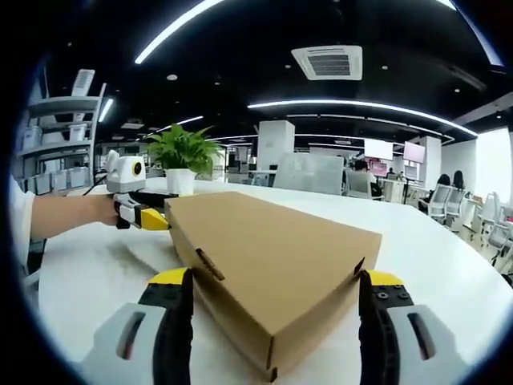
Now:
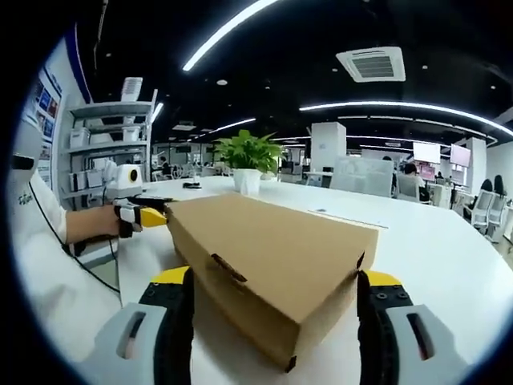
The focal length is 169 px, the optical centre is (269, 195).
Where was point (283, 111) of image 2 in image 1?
[231, 108]
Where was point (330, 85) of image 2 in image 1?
[282, 82]
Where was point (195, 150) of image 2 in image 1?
[144, 150]
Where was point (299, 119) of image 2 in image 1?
[247, 117]
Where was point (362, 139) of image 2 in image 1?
[311, 138]
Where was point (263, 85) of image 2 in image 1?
[213, 81]
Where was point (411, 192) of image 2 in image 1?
[362, 188]
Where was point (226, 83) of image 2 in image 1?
[176, 78]
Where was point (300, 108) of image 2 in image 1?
[248, 106]
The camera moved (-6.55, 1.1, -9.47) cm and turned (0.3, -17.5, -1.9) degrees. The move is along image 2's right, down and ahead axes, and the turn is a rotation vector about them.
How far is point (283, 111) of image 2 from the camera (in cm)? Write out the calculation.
Same point in image 1: (231, 108)
Lens distortion: too large to triangulate
Depth by eye: about 442.0 cm
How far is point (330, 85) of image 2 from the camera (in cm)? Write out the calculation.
Same point in image 1: (282, 82)
Lens distortion: too large to triangulate
Depth by eye: about 272.8 cm
